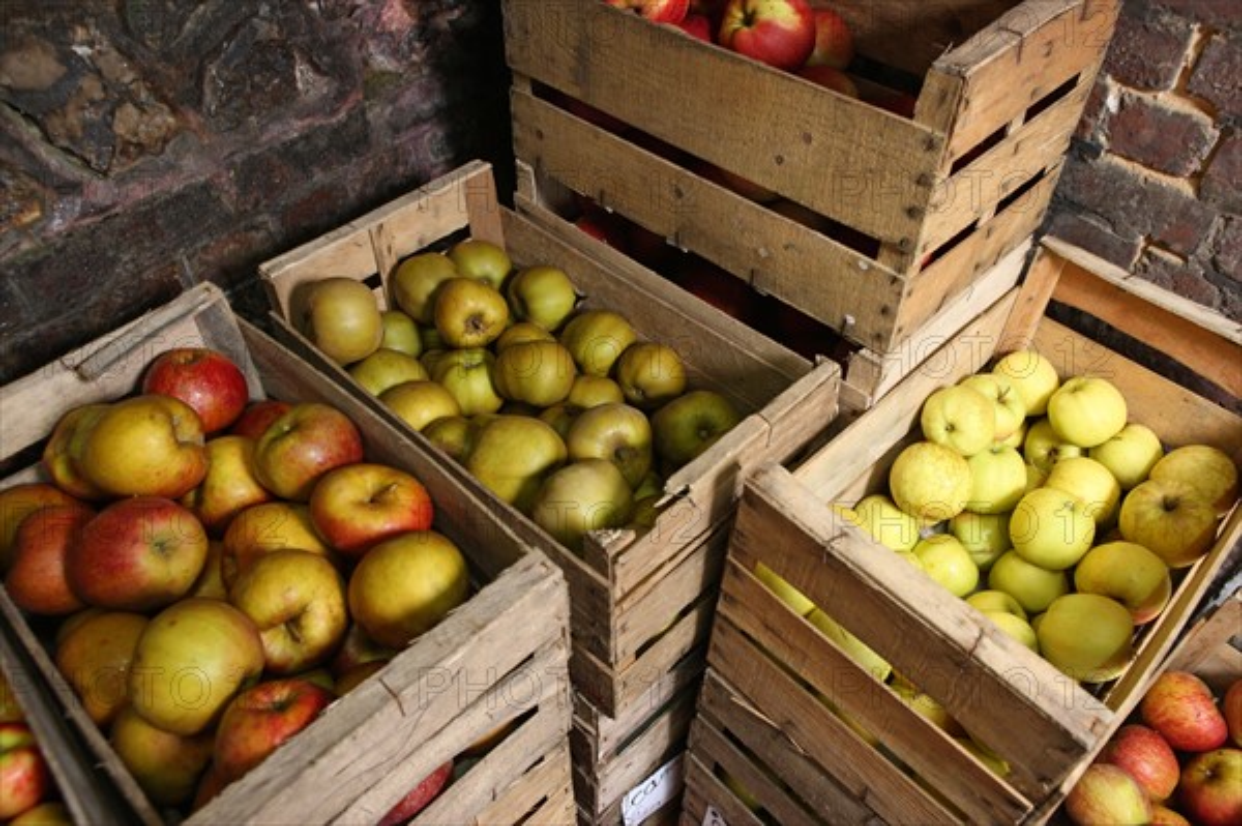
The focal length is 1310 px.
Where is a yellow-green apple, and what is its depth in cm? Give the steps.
Location: (137, 555)
Edge pixels: (69, 578), (205, 531)
Size in the image = √((205 - 69)² + (578 - 531)²) = 144 px
True size ≈ 9.0 cm
Distance = focal length · true size / size in the image = 1310 · 9.0 / 144 = 81.9 cm
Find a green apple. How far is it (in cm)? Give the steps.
Location: (1127, 578)
Edge pixels: (1081, 559), (1168, 597)
Size in the image = √((1168 - 1081)² + (597 - 559)²) = 95 px
True size ≈ 6.7 cm
Distance = focal length · true size / size in the image = 1310 · 6.7 / 95 = 92.4 cm
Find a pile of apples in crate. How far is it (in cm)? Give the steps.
Location: (522, 384)
Edge pixels: (311, 284), (684, 462)
Size in the image = √((684 - 311)² + (462 - 284)²) = 413 px
True size ≈ 31.5 cm
Distance = focal length · true size / size in the image = 1310 · 31.5 / 413 = 99.9 cm
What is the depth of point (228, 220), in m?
1.04
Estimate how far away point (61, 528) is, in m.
0.84
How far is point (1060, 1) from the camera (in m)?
0.87
